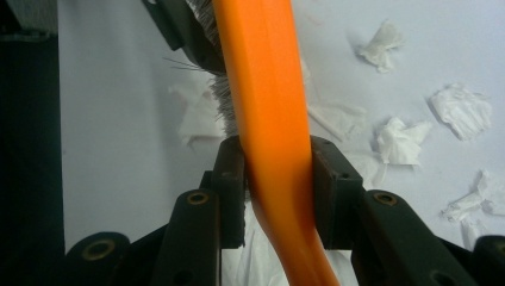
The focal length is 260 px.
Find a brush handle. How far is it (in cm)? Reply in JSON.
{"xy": [255, 20], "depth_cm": 7.8}
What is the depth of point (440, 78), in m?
0.247
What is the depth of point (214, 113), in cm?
20.4
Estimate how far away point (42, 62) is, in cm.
19.7
